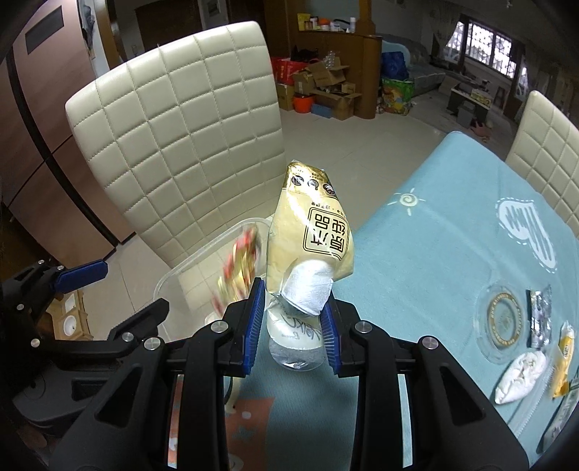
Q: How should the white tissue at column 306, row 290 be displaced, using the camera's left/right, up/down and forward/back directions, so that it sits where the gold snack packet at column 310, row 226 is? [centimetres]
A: Right by 0.2 centimetres, up by 2.9 centimetres, forward by 0.6 centimetres
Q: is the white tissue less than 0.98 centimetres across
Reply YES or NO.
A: NO
